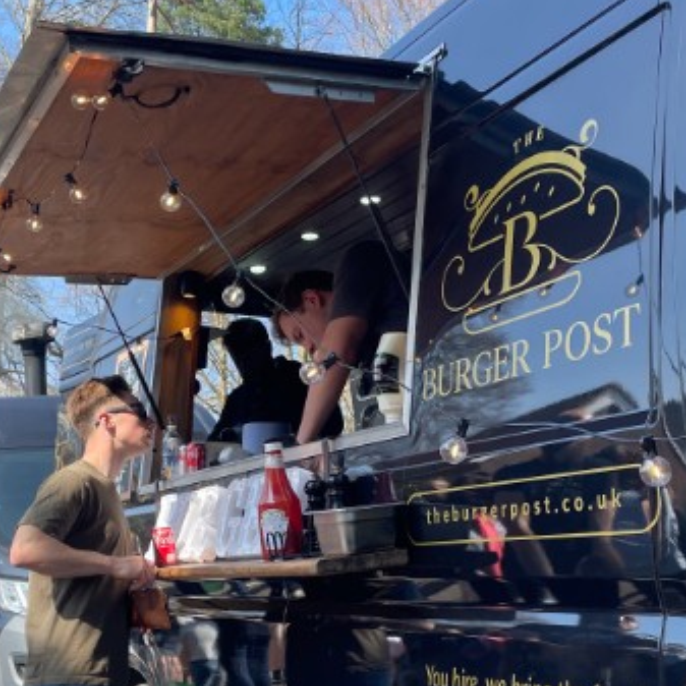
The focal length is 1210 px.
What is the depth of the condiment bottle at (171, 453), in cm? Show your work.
Edges: (173, 419), (171, 478)
True size ≈ 26.2 cm
Size in pixels = √((173 - 171)² + (478 - 419)²) = 59 px
Distance = focal length · true size / size in pixels = 1210 · 26.2 / 59 = 537.3 cm
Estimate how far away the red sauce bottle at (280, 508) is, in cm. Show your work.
Edges: (275, 442), (283, 559)
True size ≈ 31.7 cm
Size in pixels = √((283 - 275)² + (559 - 442)²) = 117 px
Distance = focal length · true size / size in pixels = 1210 · 31.7 / 117 = 327.8 cm
